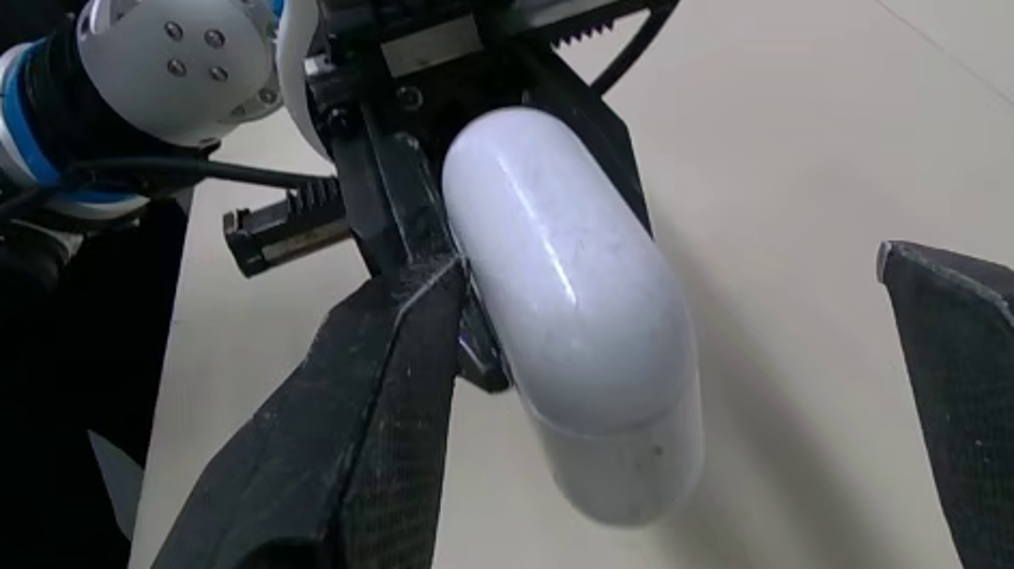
From the image, the width of the case is estimated at 21 mm.
End to end, the case spans about 56 mm.
Judging by eye, the case is 89 mm from the camera.
